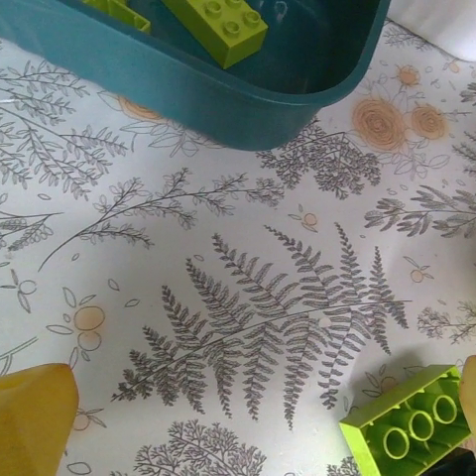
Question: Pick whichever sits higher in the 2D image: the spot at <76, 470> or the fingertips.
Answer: the fingertips

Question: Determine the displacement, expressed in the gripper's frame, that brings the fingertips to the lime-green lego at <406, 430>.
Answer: 6.6 cm right, 8.7 cm down and 5.3 cm forward

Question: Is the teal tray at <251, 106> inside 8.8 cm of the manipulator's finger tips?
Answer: no

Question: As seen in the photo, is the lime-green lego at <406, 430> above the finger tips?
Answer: no

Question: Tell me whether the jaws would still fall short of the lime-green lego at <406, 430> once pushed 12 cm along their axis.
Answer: no

